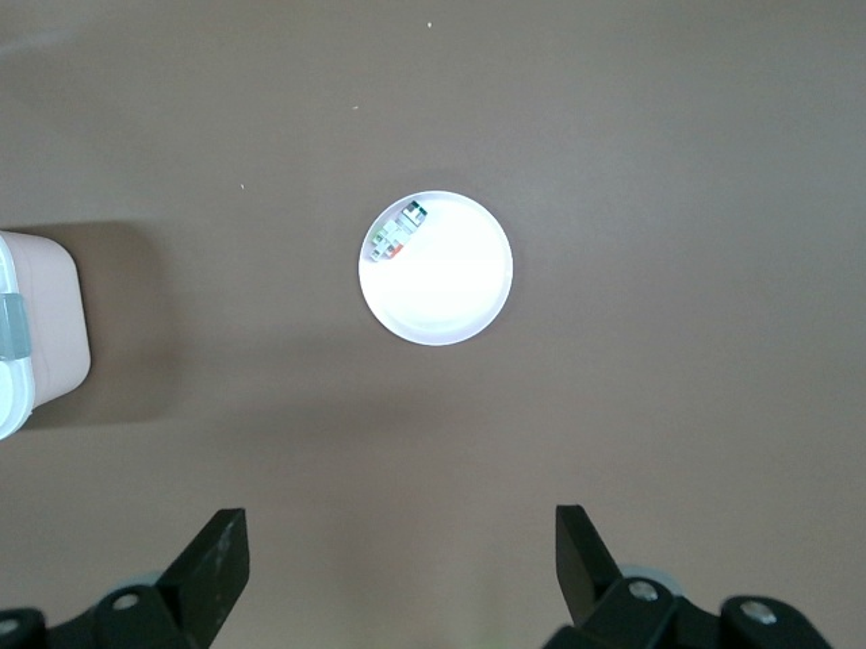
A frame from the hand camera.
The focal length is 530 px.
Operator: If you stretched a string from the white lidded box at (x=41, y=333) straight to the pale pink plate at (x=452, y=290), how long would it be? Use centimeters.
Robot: Around 46 centimeters
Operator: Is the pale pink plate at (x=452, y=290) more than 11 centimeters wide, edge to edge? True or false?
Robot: True
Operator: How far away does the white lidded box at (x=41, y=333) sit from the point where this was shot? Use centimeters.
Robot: Around 56 centimeters
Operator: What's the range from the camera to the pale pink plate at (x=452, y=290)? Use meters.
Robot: Around 0.64 meters
